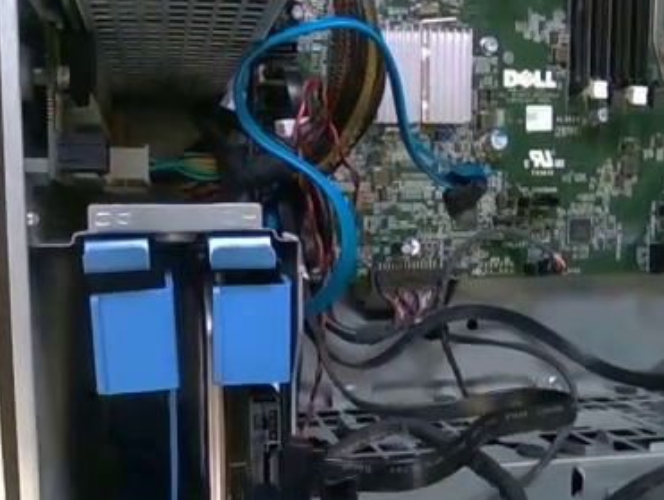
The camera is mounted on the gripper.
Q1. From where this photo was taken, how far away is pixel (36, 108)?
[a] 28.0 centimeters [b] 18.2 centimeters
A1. [b]

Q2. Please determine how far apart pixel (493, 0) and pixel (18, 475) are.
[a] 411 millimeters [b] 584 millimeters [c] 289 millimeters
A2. [c]

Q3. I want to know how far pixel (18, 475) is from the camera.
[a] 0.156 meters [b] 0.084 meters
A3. [a]

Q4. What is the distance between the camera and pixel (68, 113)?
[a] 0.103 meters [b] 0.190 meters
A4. [b]

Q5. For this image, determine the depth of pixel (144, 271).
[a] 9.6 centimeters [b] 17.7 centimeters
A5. [b]

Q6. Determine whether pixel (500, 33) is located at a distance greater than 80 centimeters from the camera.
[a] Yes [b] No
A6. [b]

